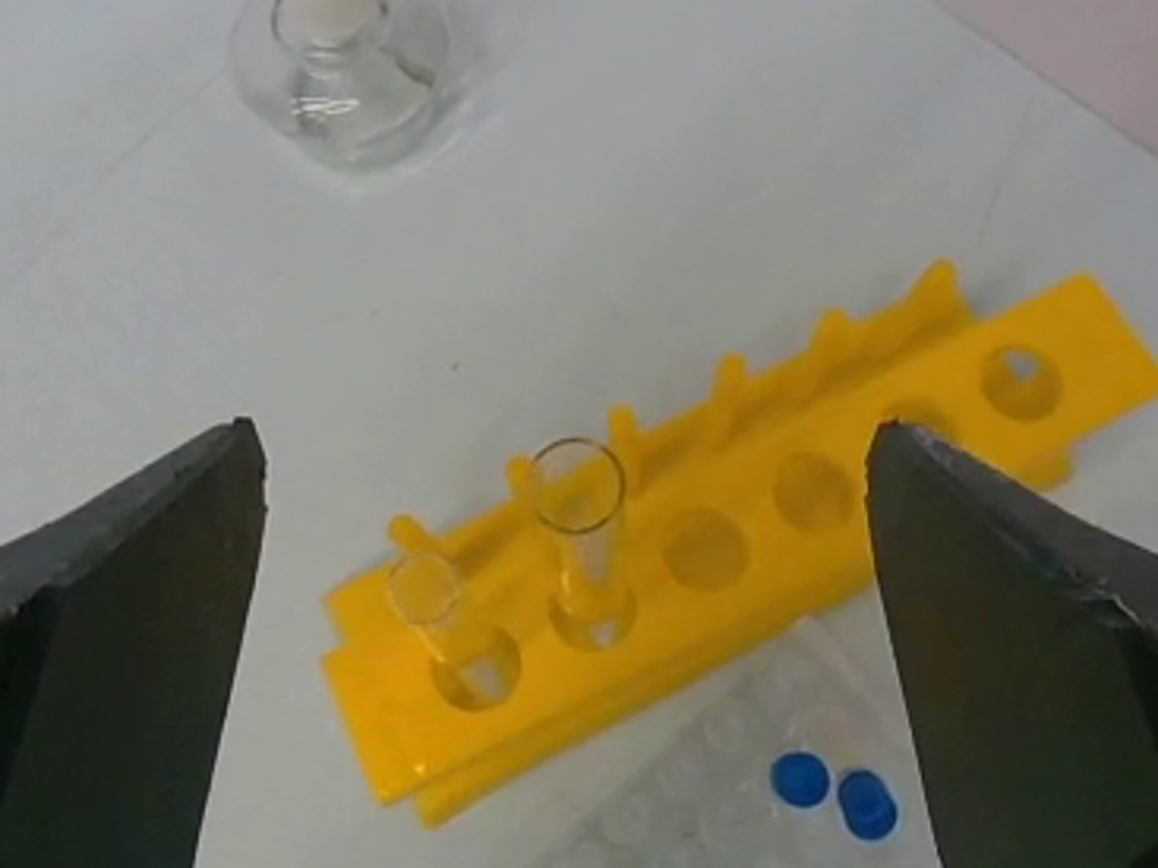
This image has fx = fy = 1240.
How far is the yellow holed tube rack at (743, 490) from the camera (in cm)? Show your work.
Physical size ≈ 23.0 cm
Edge pixels: (342, 713), (1102, 295)
Size in the image = √((1102 - 342)² + (713 - 295)²) = 867 px
Depth = focal length · physical size / size in the image = 1240 · 23.0 / 867 = 32.9 cm
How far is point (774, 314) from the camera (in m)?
0.434
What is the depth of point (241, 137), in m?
0.473
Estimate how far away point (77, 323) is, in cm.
44.4
